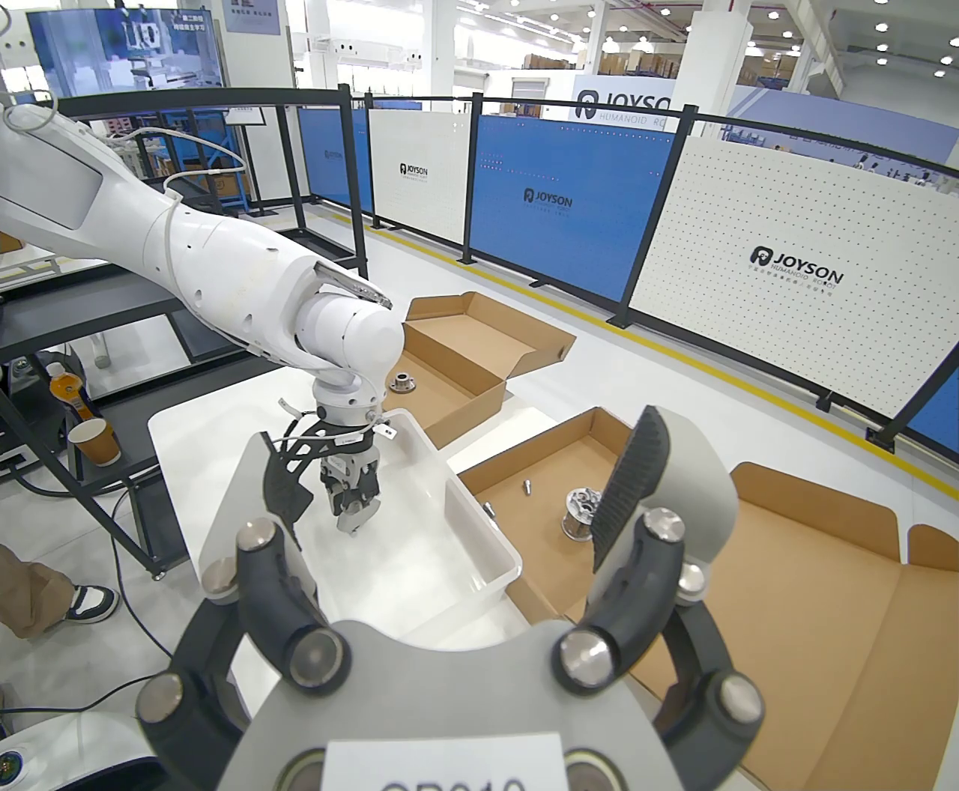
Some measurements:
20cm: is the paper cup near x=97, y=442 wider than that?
nope
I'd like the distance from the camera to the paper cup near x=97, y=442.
0.726m
